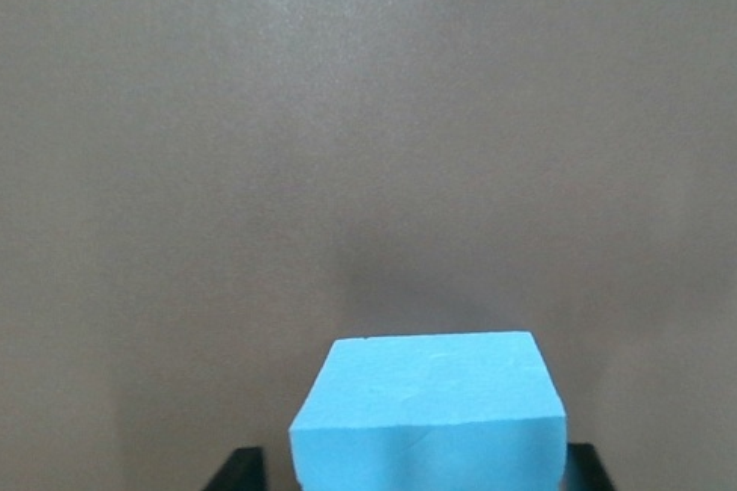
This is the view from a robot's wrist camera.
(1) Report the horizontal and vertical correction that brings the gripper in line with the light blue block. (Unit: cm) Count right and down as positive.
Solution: [0.5, -2.6]
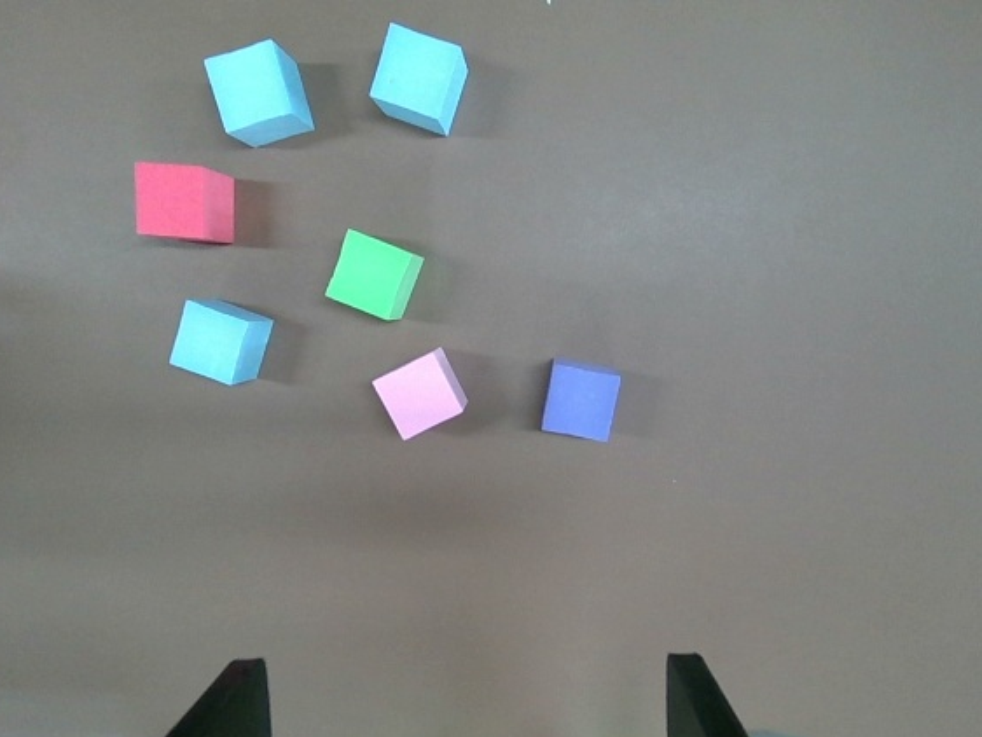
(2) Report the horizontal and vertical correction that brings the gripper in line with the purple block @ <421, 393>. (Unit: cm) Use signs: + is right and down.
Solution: [-6.5, -3.4]
